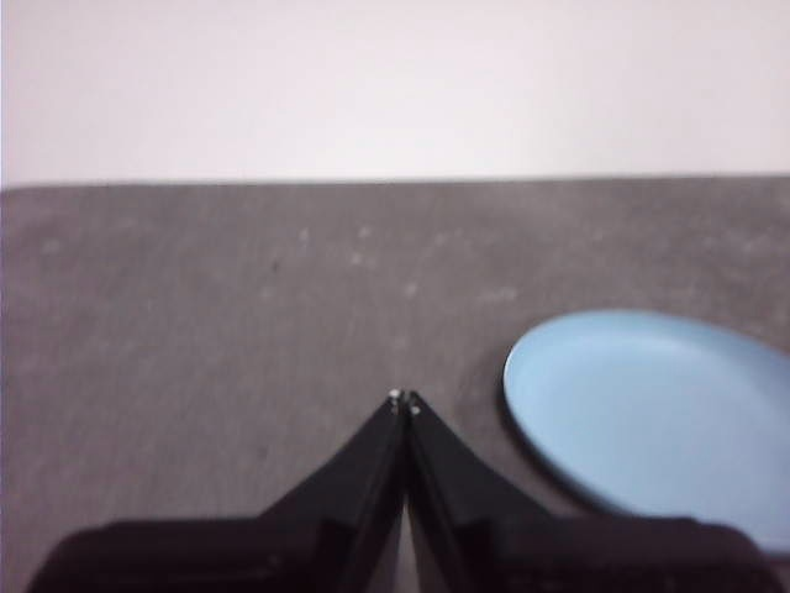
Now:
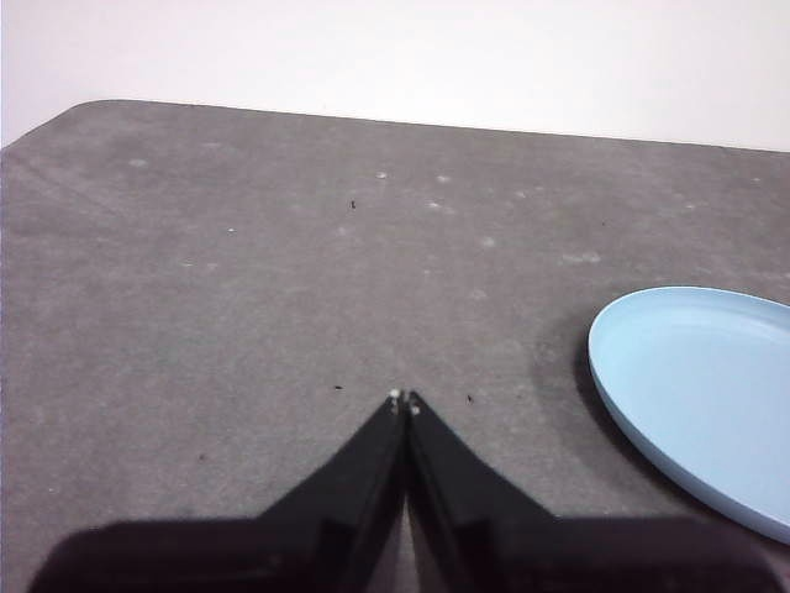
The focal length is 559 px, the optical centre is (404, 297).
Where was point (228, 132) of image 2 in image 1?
[147, 208]
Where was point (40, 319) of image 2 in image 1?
out of view
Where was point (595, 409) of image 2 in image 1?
[518, 441]
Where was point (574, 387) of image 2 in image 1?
[496, 423]
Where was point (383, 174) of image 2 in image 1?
[304, 235]
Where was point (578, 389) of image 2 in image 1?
[500, 425]
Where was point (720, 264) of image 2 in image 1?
[627, 287]
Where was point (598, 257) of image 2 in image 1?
[514, 293]
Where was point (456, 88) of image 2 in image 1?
[370, 145]
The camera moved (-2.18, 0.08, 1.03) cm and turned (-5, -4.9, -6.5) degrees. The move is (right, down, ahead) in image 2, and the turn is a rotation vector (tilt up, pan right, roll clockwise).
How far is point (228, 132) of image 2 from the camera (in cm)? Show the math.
Match in image 1: (147, 208)
Lens distortion: small
Without the rotation = (147, 208) rotated by (5, 4.9, 6.5) degrees = (212, 135)
Disparity in x = 212 - 228 = -16 px
Pixels from centre = 212 - 404 = -192 px
Depth = (focal length * move right - pixels from centre * move ahead) / disparity = (559 * (-2.18) - (-192) * 1.03) / (-16) = (-1218.62 - (-197.76)) / (-16) = -1020.86 / (-16) = 63.8 cm
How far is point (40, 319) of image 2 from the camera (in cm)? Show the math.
Match in image 1: out of view, so can't triangulate
Depth: about 33.2 cm
